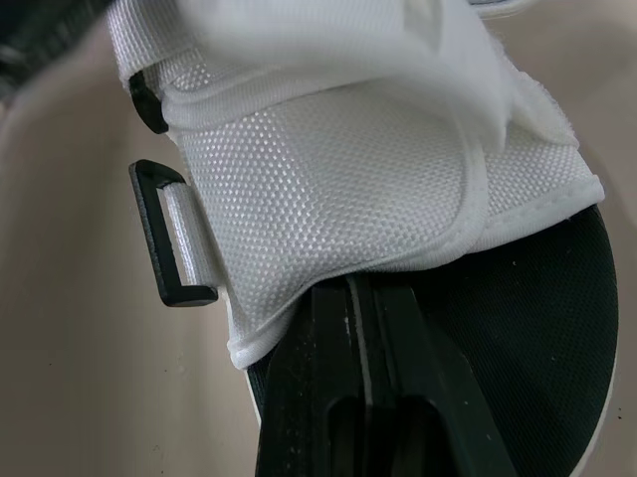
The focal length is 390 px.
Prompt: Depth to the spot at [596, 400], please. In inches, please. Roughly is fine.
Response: 3 in

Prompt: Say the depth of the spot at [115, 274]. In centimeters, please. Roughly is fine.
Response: 14 cm

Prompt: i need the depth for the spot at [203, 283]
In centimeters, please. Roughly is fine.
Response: 9 cm

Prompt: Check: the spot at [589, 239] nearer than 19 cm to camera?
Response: yep

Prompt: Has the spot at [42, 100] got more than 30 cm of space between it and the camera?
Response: nope

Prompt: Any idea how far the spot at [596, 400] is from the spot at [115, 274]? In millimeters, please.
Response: 143 mm

